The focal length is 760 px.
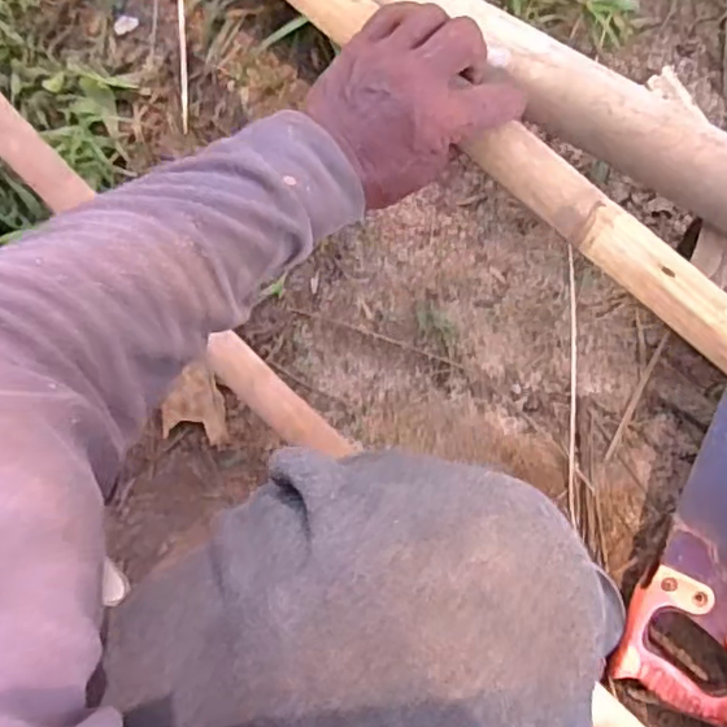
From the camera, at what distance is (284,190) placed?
39.9 centimetres

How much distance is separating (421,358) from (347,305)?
75mm

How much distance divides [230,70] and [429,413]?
0.326 meters

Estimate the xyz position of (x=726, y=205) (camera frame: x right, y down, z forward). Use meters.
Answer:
(0.240, -0.105, 0.471)

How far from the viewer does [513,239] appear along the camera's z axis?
62.6 cm

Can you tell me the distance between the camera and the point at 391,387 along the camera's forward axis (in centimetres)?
63.1

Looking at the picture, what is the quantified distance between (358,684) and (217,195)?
0.258 meters

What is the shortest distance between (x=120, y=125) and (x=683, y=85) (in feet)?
1.538

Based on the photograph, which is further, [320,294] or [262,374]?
[320,294]

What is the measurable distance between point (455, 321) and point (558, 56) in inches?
8.53

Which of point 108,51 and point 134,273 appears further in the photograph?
point 108,51

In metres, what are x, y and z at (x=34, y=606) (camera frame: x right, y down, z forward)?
(-0.073, 0.056, 0.187)

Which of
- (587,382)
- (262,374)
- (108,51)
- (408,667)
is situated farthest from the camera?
(108,51)

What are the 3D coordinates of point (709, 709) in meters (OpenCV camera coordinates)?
(0.276, 0.276, 0.561)

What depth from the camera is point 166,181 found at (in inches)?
14.98

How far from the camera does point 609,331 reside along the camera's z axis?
606 millimetres

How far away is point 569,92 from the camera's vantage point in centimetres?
50.9

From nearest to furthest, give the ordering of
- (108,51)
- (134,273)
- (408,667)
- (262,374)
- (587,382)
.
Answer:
(408,667), (134,273), (262,374), (587,382), (108,51)

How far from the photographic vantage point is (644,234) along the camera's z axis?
397mm

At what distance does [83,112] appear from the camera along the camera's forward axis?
0.666m

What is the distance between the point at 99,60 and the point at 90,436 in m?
0.488

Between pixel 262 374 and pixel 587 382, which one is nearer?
pixel 262 374

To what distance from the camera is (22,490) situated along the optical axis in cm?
21.3
